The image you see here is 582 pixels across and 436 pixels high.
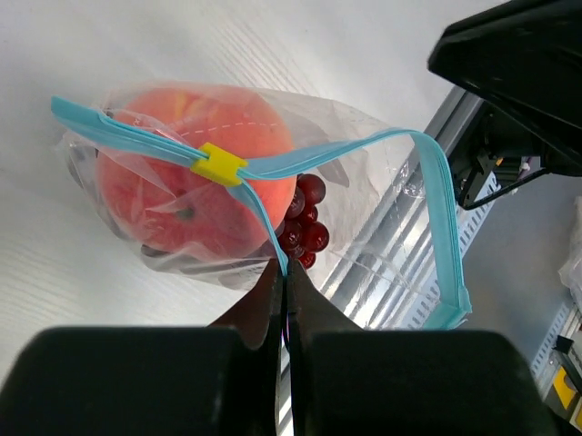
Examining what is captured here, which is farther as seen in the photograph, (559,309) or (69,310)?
(559,309)

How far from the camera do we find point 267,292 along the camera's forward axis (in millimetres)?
102

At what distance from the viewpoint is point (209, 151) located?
0.110 meters

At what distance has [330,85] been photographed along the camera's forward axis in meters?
0.325

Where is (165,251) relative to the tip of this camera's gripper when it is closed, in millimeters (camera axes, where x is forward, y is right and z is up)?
(1, -52, 7)

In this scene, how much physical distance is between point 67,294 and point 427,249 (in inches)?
14.64

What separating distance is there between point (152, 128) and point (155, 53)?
15.9 centimetres

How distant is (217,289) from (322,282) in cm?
11.0

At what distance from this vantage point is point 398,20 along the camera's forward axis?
0.355m

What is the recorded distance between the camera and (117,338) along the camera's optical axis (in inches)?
1.28

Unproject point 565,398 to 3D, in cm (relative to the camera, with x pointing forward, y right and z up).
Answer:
(72.2, 56.1, -36.5)

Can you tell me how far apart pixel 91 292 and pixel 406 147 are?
0.327 metres

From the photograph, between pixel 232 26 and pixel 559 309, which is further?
pixel 559 309

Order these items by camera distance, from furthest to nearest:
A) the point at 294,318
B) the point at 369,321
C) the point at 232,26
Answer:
the point at 369,321 > the point at 232,26 > the point at 294,318

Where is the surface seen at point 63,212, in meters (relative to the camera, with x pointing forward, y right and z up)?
(0.233, -0.152, 0.006)

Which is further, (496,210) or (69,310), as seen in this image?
(496,210)

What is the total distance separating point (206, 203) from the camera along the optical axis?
132mm

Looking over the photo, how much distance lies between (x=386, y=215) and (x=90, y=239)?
0.284m

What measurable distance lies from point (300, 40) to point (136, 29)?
132 millimetres

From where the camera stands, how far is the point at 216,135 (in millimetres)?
126

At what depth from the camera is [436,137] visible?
0.411 m

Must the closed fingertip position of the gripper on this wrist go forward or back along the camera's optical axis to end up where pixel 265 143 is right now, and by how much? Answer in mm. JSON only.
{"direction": "back", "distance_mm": 19}

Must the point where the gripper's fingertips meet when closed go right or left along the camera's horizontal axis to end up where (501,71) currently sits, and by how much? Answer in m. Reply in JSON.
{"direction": "right", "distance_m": 0.079}

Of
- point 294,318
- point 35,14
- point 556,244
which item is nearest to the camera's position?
point 294,318

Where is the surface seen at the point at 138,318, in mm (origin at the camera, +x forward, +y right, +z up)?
(269, -117, -74)

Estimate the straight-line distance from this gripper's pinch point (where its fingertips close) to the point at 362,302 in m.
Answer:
0.262

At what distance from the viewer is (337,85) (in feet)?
1.080
